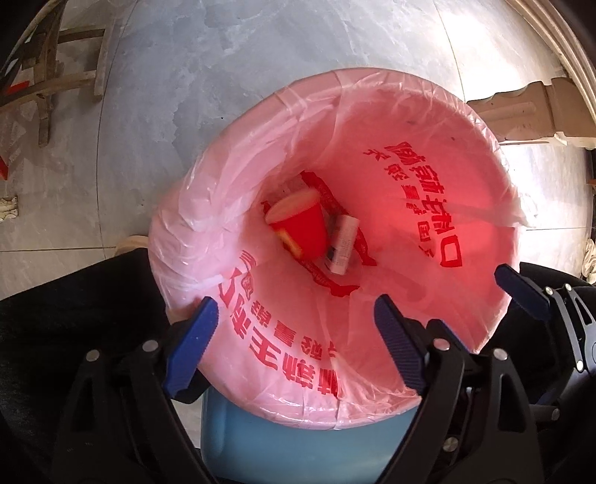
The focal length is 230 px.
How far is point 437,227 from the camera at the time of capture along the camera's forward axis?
0.218 m

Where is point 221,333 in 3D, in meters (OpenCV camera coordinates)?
(-0.050, 0.061, 0.135)

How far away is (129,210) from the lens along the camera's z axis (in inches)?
13.24

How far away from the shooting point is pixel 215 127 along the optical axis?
0.326 metres

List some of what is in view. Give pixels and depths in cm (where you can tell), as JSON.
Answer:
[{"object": "blue waste bin", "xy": [298, 443]}, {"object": "pink plastic bag", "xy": [440, 179], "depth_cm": 17.9}, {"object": "red paper cup", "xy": [302, 233], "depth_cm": 31.4}, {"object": "white medicine box", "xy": [343, 251], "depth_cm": 32.2}]

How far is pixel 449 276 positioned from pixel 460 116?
6.50 inches

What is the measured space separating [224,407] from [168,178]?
35.6cm

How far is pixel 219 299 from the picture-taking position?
0.456ft

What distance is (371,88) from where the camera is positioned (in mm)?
90

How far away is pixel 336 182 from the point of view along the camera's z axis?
1.077 feet

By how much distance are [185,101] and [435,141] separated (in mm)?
378

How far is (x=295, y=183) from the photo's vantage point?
13.30 inches

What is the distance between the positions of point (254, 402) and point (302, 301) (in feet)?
0.540

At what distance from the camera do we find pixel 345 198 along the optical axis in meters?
0.347

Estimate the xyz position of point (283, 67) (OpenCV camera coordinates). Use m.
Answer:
(-0.026, -0.296, 0.312)

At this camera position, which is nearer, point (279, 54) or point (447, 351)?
point (447, 351)

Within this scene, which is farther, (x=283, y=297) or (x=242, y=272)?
(x=283, y=297)

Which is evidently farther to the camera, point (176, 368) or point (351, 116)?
point (351, 116)
